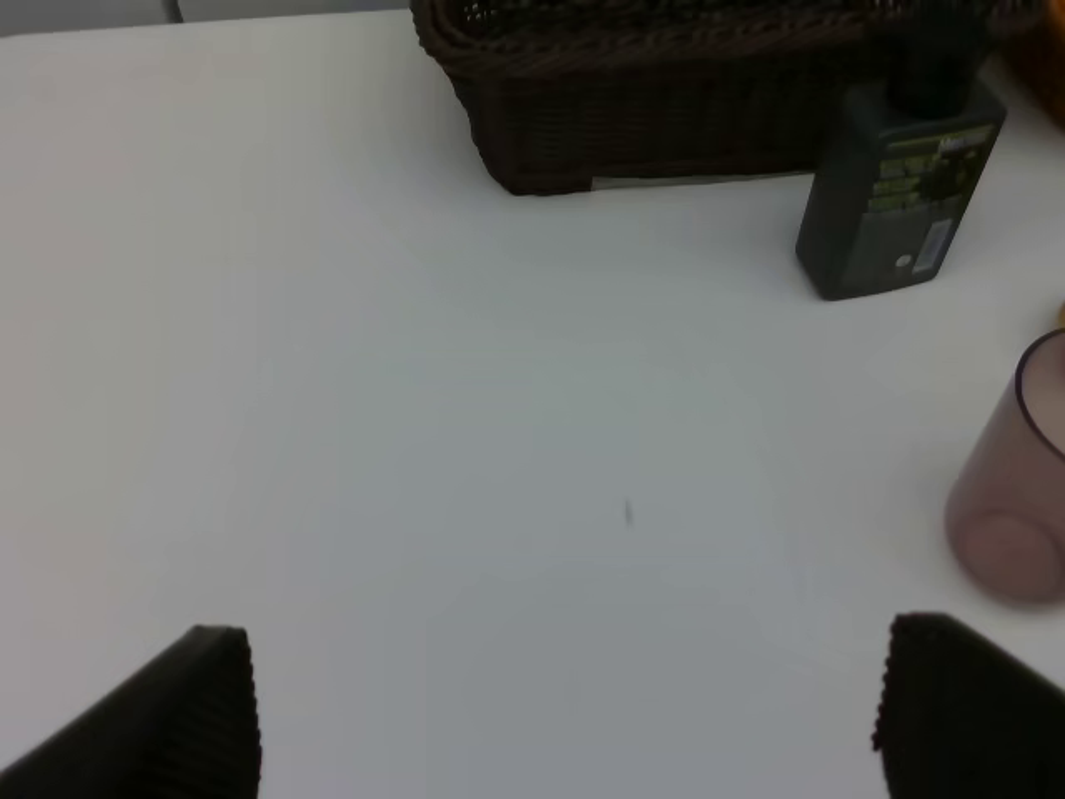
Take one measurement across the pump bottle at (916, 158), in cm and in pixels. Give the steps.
Physical size ≈ 6.9 cm
Endpoints: (838, 125), (975, 184)
Apparent size = √((975 - 838)² + (184 - 125)²) = 149 px
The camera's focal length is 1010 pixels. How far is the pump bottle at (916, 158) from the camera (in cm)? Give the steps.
Depth = focal length × physical size / apparent size = 1010 × 6.9 / 149 = 46.8 cm
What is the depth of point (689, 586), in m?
0.414
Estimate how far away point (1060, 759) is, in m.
0.086
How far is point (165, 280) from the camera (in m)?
0.523
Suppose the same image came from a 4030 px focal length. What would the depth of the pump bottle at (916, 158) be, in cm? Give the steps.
Depth = focal length × physical size / apparent size = 4030 × 6.9 / 149 = 186.6 cm
